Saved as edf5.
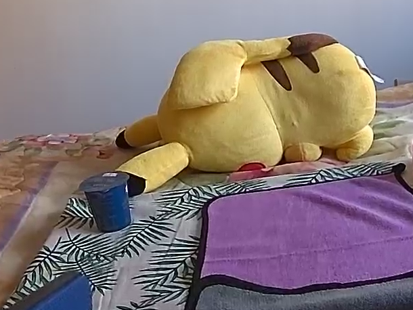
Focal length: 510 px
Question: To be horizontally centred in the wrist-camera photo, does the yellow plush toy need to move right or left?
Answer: left

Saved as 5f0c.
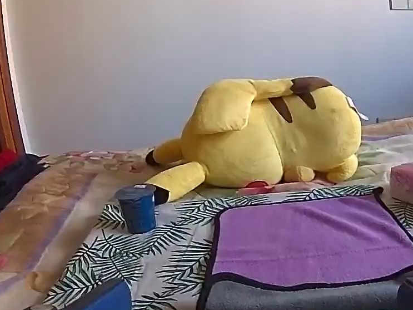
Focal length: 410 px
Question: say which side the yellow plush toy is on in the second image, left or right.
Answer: right

